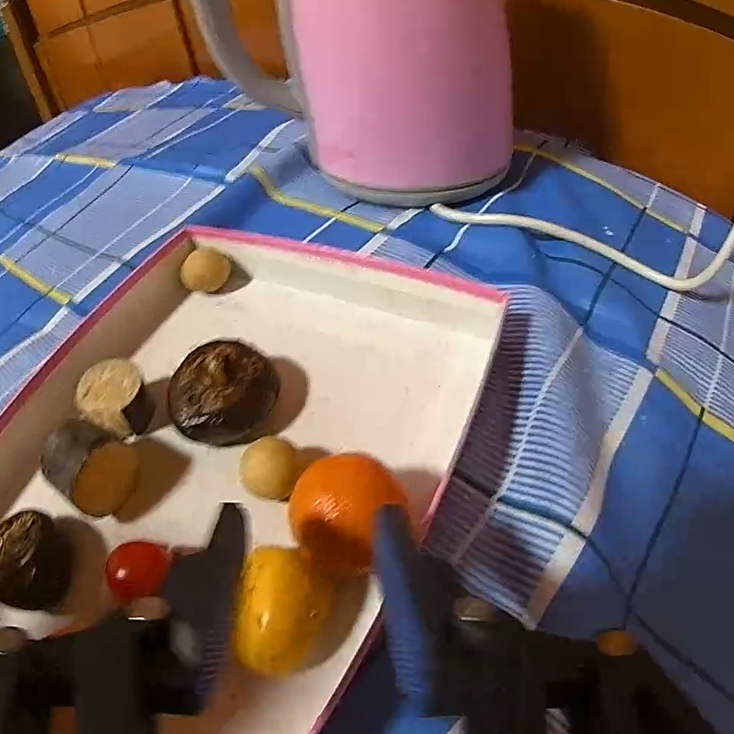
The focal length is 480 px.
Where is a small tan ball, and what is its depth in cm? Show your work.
Position in the image: (268, 468)
Endpoints: (260, 498), (278, 438)
Apparent size = sqrt((278 - 260)^2 + (498 - 438)^2) = 63 px
Actual size: about 2.3 cm
Distance = focal length * actual size / apparent size = 480 * 2.3 / 63 = 17.5 cm
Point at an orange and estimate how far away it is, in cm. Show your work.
Position in the image: (336, 500)
Endpoints: (314, 557), (371, 456)
Apparent size = sqrt((371 - 314)^2 + (557 - 456)^2) = 116 px
Actual size: about 3.7 cm
Distance = focal length * actual size / apparent size = 480 * 3.7 / 116 = 15.3 cm
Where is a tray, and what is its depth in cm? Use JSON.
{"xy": [360, 280], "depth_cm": 23.2}
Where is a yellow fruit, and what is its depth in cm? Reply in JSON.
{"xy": [276, 614], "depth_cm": 13.2}
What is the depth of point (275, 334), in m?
0.241
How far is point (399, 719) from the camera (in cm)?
12.9
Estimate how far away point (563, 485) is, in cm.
15.1
